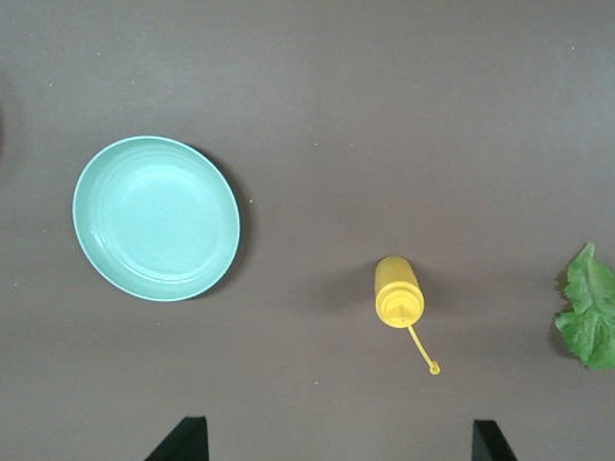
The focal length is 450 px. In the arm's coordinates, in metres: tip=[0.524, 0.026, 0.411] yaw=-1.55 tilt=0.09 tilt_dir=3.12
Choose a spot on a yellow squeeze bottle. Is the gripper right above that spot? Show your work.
Yellow squeeze bottle: pixel (400, 304)
Spot straight below the gripper: (363, 246)
Error right in the picture: about 0.037 m
Error up in the picture: about -0.032 m
Picture right, in the arm's axes = (cos(yaw), sin(yaw)) = (cos(-1.55), sin(-1.55)) = (0.021, -1.000)
Picture up, in the arm's axes = (-sin(yaw), cos(yaw)) = (1.000, 0.021)
Move = error right * picture right + error up * picture up = 0.037 * (0.021, -1.000) + (-0.032) * (1.000, 0.021) = (-0.031, -0.038) m
Goal = tip + move = (0.524, 0.026) + (-0.031, -0.038) = (0.493, -0.012) m
Length of the move = sqrt((-0.031)^2 + (-0.038)^2) = 0.049 m
Lined up (within 0.02 m)? 0.049 >= 0.02, so no
